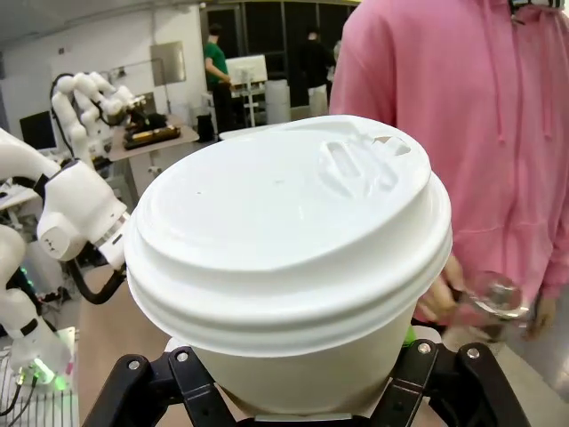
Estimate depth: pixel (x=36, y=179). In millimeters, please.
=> 493 mm
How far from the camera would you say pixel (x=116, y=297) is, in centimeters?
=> 73.8 cm
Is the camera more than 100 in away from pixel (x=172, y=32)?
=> Yes
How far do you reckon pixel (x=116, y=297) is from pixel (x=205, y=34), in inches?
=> 231.9 in
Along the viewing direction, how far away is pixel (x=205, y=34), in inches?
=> 205.8 in
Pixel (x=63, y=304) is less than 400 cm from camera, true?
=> Yes
